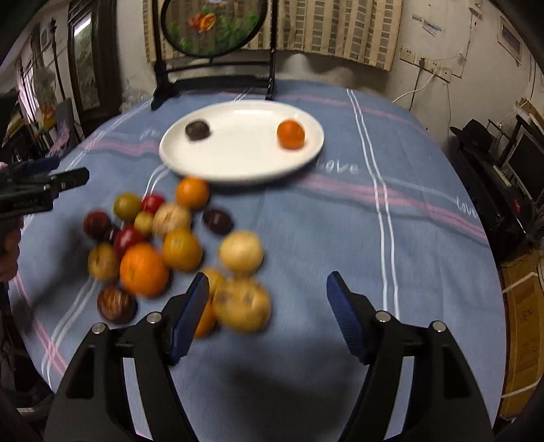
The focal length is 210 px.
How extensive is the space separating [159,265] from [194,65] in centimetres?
57.0

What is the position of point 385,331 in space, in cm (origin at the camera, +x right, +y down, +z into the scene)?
(4.4, 4.1, 6.2)

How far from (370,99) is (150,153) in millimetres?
602

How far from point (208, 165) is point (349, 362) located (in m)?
0.290

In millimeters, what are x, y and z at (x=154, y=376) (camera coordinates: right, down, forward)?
(-34, 46, 43)

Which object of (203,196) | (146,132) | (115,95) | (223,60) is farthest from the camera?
(115,95)

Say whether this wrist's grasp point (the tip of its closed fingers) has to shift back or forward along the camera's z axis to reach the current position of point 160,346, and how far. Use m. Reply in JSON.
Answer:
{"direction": "back", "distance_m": 0.070}

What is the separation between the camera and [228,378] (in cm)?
12.7

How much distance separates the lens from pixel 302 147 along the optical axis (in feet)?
1.012

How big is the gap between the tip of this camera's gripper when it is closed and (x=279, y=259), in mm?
67

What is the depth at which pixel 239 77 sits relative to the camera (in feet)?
1.533

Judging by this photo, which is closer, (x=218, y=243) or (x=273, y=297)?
(x=273, y=297)

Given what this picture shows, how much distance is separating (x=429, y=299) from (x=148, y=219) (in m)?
0.316

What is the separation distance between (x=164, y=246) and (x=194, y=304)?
0.326 feet

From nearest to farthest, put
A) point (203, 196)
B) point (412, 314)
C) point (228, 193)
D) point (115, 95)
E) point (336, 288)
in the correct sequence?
point (336, 288), point (412, 314), point (203, 196), point (228, 193), point (115, 95)

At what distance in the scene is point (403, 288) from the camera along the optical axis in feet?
0.567

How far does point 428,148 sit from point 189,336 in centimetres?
52.3

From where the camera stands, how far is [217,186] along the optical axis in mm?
259

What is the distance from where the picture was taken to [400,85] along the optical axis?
0.787 metres

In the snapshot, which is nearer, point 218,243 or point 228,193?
point 218,243

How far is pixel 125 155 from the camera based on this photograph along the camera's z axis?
316mm

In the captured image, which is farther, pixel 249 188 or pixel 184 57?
pixel 184 57

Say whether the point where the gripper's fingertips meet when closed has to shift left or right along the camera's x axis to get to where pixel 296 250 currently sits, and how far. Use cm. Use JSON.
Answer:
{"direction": "right", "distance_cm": 2.6}

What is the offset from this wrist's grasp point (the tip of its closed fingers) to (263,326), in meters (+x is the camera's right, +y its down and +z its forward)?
(-0.006, 0.049, 0.026)

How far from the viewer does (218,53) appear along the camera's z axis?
1.353 ft

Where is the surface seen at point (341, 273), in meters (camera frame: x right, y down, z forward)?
(0.069, 0.049, 0.186)

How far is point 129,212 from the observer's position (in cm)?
20.4
